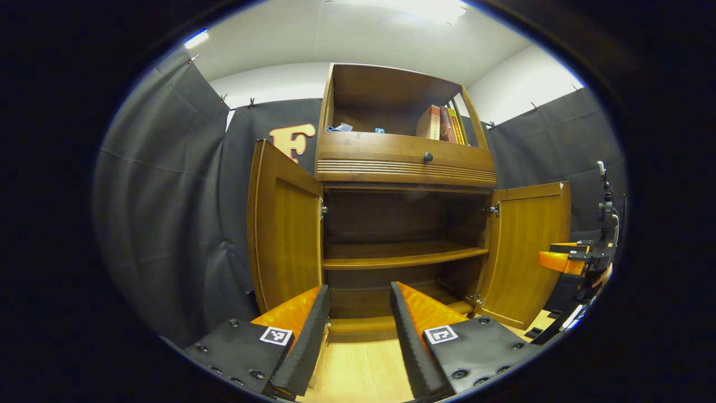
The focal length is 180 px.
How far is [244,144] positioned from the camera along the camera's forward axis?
0.832 metres

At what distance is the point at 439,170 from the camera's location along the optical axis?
389 millimetres

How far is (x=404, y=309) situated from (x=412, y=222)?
662mm

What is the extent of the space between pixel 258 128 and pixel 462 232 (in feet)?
3.975

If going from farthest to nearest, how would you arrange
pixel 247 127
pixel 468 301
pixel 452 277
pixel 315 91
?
pixel 315 91 > pixel 247 127 > pixel 452 277 > pixel 468 301

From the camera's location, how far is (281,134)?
2.962ft

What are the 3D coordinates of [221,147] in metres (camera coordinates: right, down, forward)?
(-0.786, -0.372, 0.767)

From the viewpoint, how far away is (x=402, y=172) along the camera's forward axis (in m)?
0.375

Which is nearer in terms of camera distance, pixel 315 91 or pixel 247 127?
pixel 247 127

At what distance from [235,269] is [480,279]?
108.3 centimetres

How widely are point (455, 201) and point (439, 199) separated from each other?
0.286 feet

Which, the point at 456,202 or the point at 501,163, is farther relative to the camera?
the point at 501,163

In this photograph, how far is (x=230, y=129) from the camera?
31.68 inches

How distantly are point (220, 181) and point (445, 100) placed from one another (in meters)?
1.232

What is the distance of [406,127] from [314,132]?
0.518 meters

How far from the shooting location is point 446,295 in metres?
0.579

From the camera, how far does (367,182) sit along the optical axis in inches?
14.77

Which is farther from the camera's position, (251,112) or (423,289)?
(251,112)

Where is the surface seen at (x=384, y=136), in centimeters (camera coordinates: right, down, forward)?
(6.0, -16.7, 36.0)

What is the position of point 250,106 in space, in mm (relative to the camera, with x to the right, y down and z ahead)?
(-705, -731, 860)

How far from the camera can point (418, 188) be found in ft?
1.296

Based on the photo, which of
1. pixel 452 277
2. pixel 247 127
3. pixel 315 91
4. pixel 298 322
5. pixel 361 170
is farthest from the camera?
pixel 315 91

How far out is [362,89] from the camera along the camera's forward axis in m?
0.632
